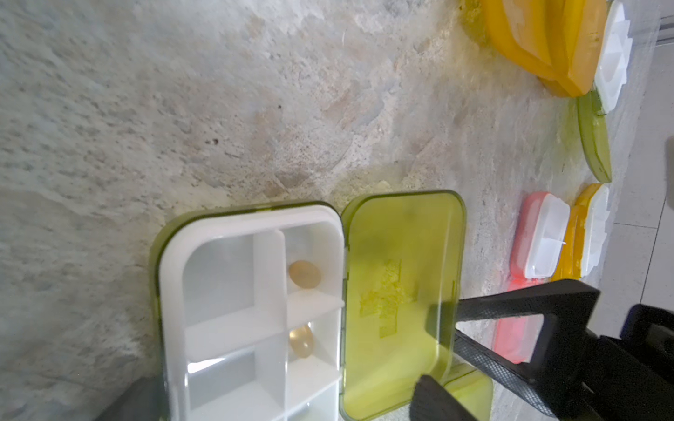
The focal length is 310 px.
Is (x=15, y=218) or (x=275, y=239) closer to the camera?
(x=15, y=218)

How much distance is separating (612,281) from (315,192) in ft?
2.33

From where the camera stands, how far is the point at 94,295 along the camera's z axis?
69 millimetres

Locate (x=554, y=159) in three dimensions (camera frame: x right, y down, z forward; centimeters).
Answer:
(19.0, -4.3, 31.7)

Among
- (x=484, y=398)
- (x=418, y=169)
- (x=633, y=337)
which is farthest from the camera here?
(x=484, y=398)

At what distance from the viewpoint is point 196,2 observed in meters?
0.08

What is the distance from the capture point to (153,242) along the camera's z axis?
0.08 meters

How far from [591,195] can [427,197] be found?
0.32m

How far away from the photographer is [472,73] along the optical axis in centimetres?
18.9

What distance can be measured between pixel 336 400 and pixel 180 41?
12.8cm

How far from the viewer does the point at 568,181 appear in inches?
14.05

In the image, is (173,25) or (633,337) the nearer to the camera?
(173,25)

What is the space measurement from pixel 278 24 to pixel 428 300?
150mm

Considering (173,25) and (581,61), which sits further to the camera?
(581,61)

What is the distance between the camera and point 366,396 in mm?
158

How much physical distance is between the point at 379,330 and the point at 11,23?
0.531 ft

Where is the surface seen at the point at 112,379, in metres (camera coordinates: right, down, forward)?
(-0.060, 0.042, 0.074)

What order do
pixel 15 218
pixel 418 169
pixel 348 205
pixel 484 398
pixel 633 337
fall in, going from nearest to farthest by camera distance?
pixel 15 218 → pixel 348 205 → pixel 418 169 → pixel 633 337 → pixel 484 398

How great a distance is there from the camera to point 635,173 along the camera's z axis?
626 mm

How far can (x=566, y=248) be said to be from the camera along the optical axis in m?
0.38

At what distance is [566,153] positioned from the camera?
0.34m

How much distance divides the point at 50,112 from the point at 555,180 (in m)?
0.38

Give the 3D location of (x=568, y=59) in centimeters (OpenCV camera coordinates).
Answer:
(15.2, -9.6, 24.2)
